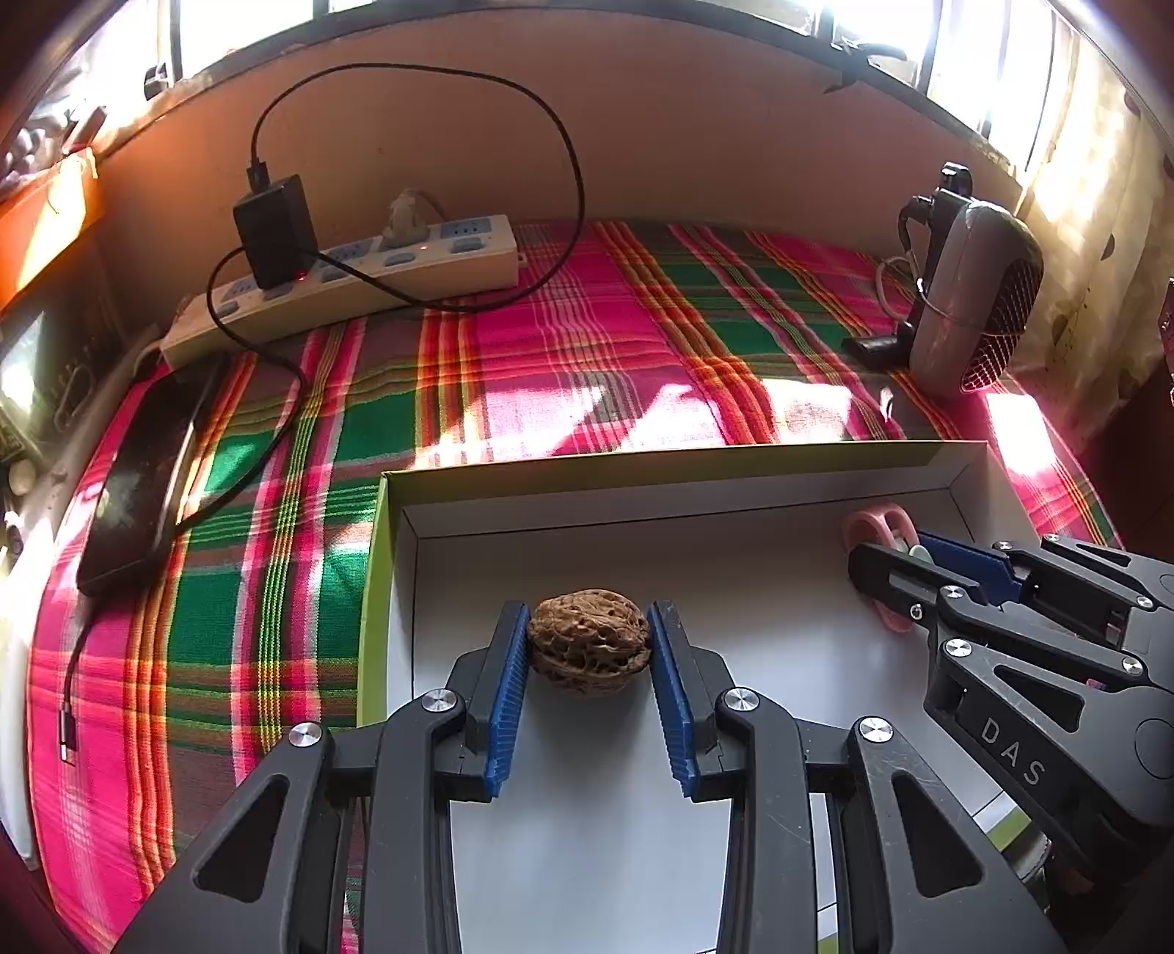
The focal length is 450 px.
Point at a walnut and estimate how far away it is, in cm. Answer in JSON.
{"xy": [588, 637], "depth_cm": 10.2}
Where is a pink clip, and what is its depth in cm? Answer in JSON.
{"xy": [874, 525], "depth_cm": 13.6}
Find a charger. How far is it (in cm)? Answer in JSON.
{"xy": [275, 227], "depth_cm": 18.5}
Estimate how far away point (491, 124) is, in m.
0.251
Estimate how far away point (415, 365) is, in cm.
20.1
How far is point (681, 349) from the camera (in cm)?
21.9
